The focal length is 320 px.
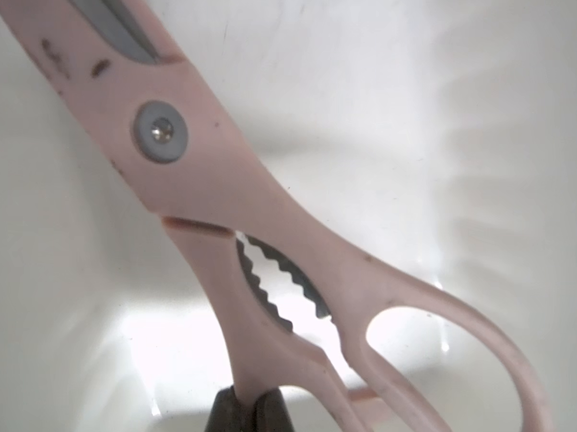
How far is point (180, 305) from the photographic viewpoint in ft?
0.407

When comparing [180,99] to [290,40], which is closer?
[180,99]

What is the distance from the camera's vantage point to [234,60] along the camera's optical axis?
4.42 inches

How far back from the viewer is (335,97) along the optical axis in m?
0.121

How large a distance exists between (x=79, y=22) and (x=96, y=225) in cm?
7.9

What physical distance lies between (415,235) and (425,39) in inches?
2.61

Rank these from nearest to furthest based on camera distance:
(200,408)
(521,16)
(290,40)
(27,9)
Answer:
1. (27,9)
2. (521,16)
3. (290,40)
4. (200,408)

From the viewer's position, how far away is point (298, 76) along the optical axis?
0.117 metres

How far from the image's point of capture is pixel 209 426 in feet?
0.237

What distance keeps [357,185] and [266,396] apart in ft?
0.254

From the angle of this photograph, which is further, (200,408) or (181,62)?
(200,408)

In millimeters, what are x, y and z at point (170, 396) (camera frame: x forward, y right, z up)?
(132, -51, -73)

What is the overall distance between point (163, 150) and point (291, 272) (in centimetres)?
3.8

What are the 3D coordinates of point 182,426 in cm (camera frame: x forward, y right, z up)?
(13.5, -4.7, -8.6)

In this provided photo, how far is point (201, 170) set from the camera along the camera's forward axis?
2.36 inches

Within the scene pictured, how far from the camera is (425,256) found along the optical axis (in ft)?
0.455

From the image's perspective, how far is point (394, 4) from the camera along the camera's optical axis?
0.384 feet

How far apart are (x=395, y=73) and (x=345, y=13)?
2.7cm

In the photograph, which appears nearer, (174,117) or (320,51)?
(174,117)

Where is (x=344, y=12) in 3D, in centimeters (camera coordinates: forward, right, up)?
(11.5, 1.8, 6.5)

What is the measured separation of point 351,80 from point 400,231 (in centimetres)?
5.7

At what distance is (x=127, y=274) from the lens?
0.118 m

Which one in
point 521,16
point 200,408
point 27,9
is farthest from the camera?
point 200,408
